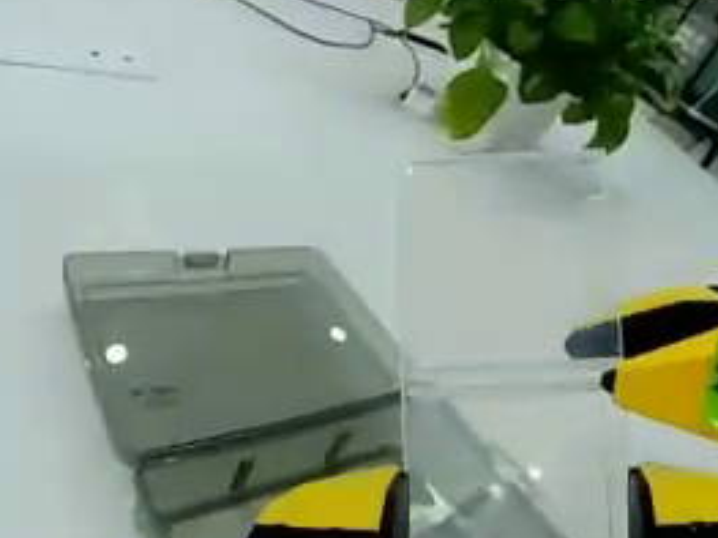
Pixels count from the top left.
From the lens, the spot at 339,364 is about 29.9 cm away.
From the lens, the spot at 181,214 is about 37.3 cm away.
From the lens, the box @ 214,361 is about 26.6 cm away.
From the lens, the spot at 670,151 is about 145.3 cm away.
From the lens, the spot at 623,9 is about 54.7 cm away.
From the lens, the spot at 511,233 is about 14.3 cm away.
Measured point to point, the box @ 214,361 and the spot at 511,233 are 17.3 cm apart.
